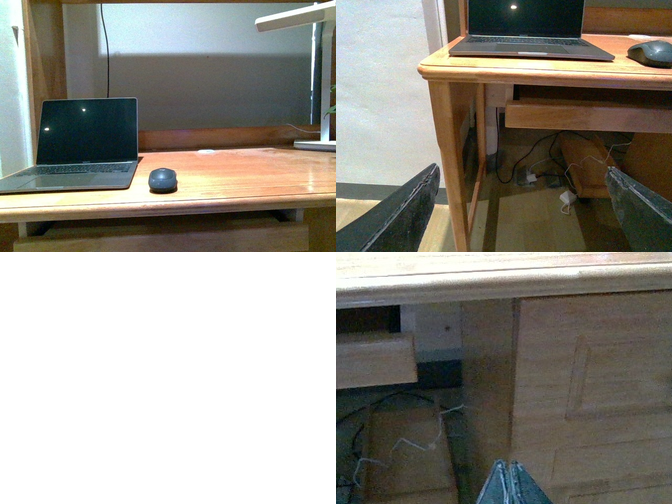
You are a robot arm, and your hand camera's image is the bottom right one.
side offset from the jaws to the closed drawer at 640,378: Right: 17.6 centimeters
the closed drawer at 640,378 depth along approach from the gripper tips: 30.4 centimeters
